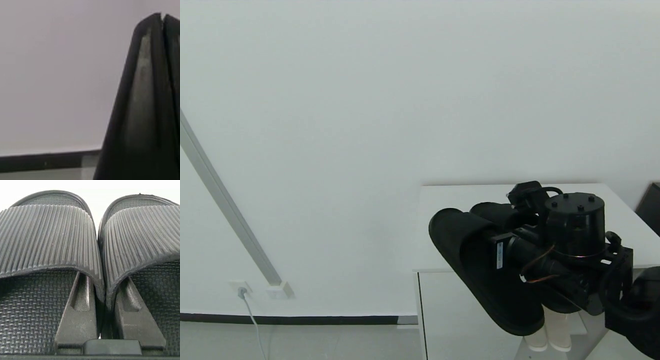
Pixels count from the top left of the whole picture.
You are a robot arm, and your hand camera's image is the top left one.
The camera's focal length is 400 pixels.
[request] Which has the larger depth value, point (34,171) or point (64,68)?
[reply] point (34,171)
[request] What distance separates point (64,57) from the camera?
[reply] 78.5 centimetres
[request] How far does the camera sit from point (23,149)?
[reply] 101.2 centimetres
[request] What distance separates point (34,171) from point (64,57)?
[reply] 40.7 centimetres
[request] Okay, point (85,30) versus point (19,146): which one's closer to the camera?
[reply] point (85,30)
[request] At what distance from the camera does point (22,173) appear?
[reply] 107.5 centimetres
